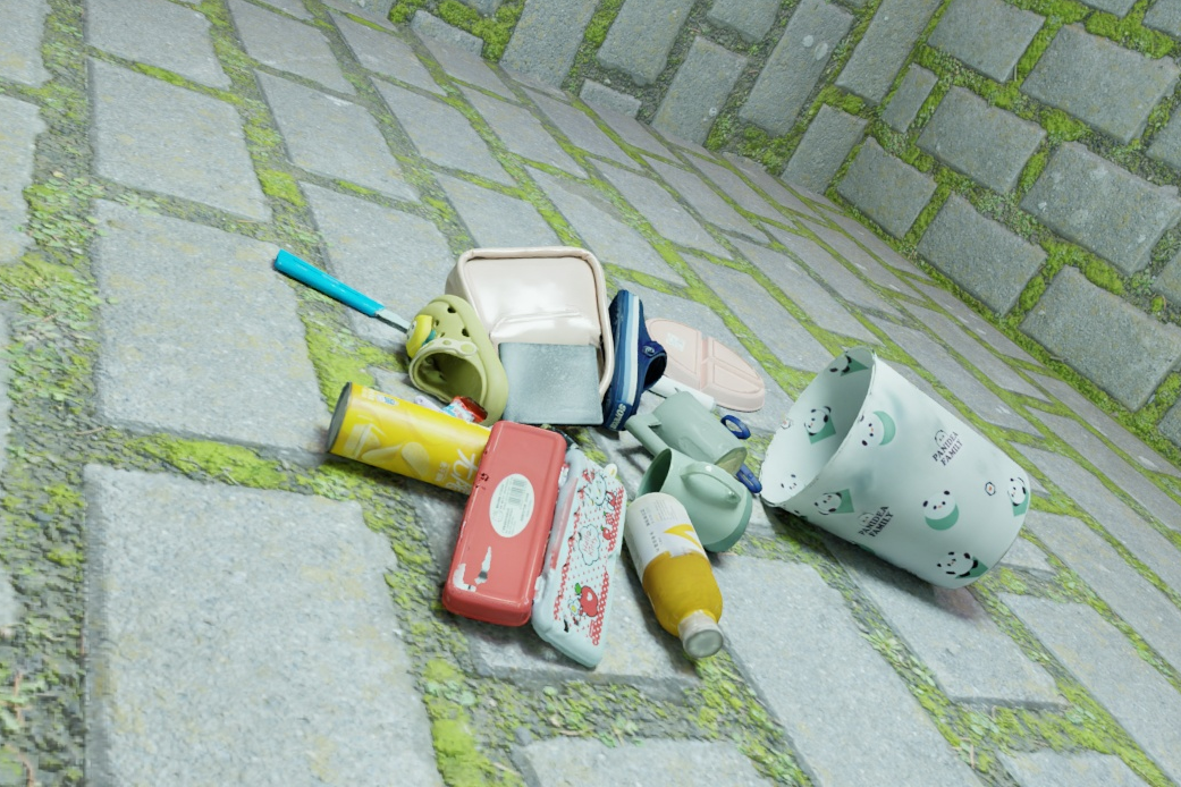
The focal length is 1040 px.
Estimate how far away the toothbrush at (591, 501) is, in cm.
110.0
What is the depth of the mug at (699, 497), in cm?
110.8
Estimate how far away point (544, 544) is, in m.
0.882
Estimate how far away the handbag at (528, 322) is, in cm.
124.7
